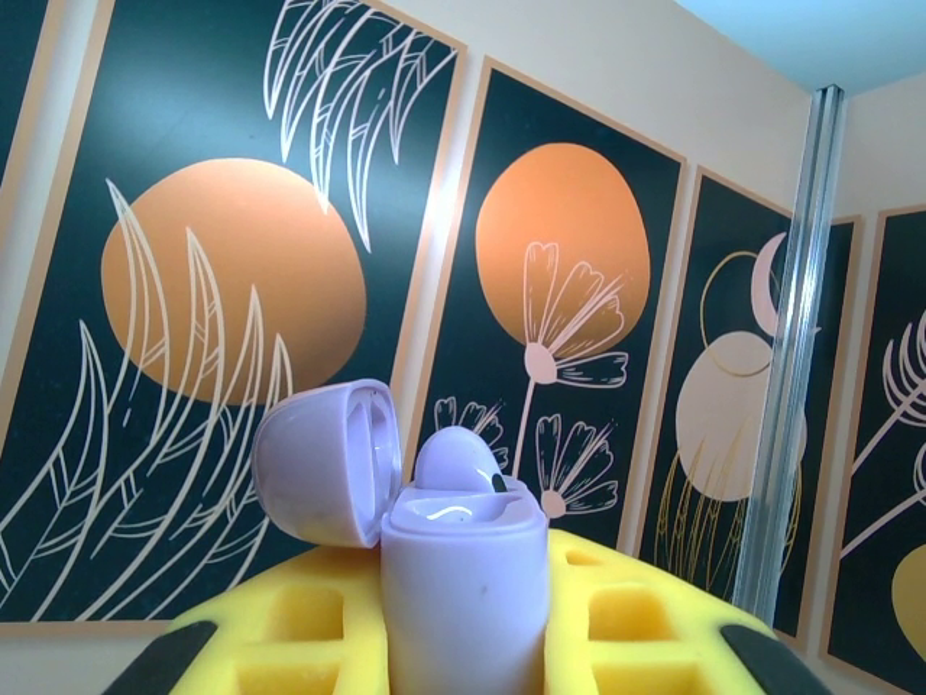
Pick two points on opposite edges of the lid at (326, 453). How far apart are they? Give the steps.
Actual size: about 2.0 cm
Endpoints: (326, 387), (326, 545)
Apparent size = 545 - 387 = 158 px
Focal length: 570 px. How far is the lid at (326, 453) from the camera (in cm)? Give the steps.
Distance = focal length * actual size / apparent size = 570 * 2.0 / 158 = 7.2 cm
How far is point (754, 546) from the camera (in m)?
0.853
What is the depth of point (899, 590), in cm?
70.8
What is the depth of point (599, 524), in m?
0.728
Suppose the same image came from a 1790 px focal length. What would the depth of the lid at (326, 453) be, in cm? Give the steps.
Distance = focal length * actual size / apparent size = 1790 * 2.0 / 158 = 22.7 cm
